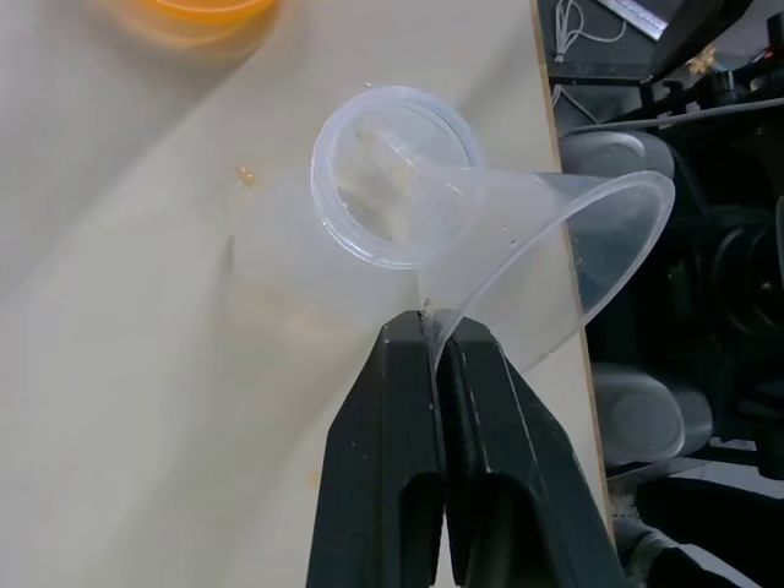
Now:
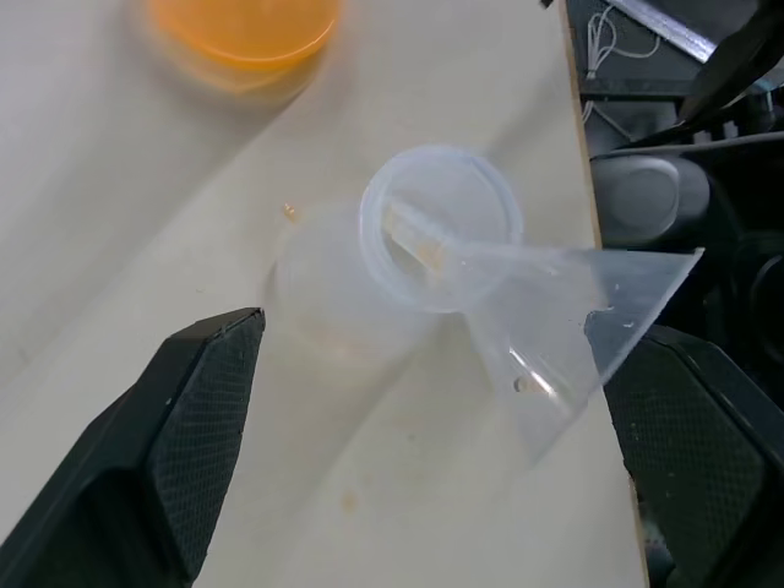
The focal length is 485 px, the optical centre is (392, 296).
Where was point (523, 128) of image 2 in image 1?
[490, 91]
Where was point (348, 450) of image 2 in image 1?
[313, 423]
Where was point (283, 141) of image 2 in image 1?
[238, 101]
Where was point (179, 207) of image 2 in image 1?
[126, 170]
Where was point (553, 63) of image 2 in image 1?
[519, 26]
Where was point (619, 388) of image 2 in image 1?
on the gripper
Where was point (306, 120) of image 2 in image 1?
[263, 79]
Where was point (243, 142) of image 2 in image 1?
[194, 101]
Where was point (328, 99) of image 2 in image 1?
[286, 57]
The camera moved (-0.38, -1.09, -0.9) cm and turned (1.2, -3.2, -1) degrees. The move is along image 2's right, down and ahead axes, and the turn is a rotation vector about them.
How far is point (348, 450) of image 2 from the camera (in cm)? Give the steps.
Same point in image 1: (313, 423)
Lens distortion: small
Corrected for the turn = (313, 423) rotated by (-1.2, 3.2, 1) degrees = (338, 432)
Shift in y = 432 - 450 = -18 px
Pixels from centre = 432 - 296 = 136 px
Depth = (focal length × move down - pixels from centre × move ahead) / shift = (485 × (-1.09) - 136 × (-0.9)) / (-18) = (-528.65 - (-122.4)) / (-18) = -406.25 / (-18) = 22.6 cm
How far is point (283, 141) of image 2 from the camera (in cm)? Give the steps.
Same point in image 1: (238, 101)
Lens distortion: small
Corrected for the turn = (238, 101) rotated by (-1.2, 3.2, 1) degrees = (272, 113)
Shift in y = 113 - 141 = -28 px
Pixels from centre = 113 - 296 = -183 px
Depth = (focal length × move down - pixels from centre × move ahead) / shift = (485 × (-1.09) - (-183) × (-0.9)) / (-28) = (-528.65 - 164.7) / (-28) = -693.35 / (-28) = 24.8 cm
